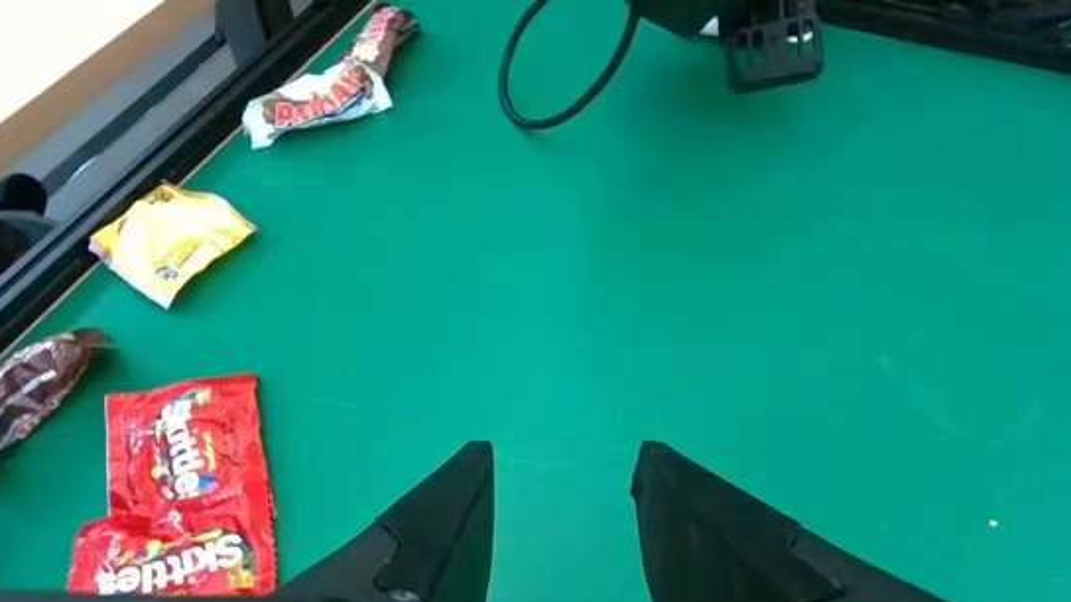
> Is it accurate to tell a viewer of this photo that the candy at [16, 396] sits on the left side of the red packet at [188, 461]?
yes
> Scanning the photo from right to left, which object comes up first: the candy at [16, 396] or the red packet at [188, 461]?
the red packet
